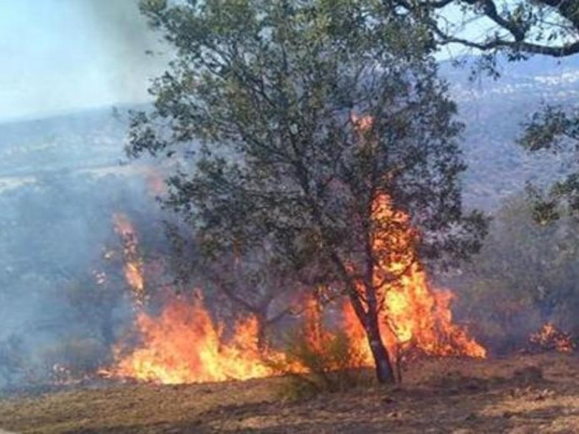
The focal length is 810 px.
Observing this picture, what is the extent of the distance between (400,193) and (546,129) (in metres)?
2.96

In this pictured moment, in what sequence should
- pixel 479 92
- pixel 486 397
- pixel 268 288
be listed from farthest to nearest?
1. pixel 268 288
2. pixel 486 397
3. pixel 479 92

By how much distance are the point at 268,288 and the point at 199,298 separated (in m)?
4.89

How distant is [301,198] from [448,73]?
120 inches

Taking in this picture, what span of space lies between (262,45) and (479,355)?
14230 mm

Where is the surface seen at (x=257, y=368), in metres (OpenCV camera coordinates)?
(-0.82, 3.84, 20.62)

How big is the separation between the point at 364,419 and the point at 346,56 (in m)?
4.68

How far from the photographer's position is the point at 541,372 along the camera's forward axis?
1455 cm

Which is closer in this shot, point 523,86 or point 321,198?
point 321,198

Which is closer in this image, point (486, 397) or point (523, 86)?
point (486, 397)

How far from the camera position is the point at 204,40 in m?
11.3

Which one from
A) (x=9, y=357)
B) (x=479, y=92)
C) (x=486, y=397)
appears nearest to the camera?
(x=479, y=92)

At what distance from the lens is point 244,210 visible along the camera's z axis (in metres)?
11.8

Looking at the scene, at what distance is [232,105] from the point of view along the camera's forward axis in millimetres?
10941

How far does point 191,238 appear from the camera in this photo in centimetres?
1485

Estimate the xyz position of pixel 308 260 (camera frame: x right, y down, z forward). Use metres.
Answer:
(0.29, 0.65, 12.07)

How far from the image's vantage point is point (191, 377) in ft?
77.4

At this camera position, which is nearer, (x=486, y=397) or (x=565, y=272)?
(x=486, y=397)

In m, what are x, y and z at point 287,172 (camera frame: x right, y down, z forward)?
(-0.03, -0.65, 11.88)

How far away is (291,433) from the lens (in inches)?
394

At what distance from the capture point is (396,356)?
47.2ft

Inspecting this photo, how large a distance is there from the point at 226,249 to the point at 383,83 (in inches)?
133

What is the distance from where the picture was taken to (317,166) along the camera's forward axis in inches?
463
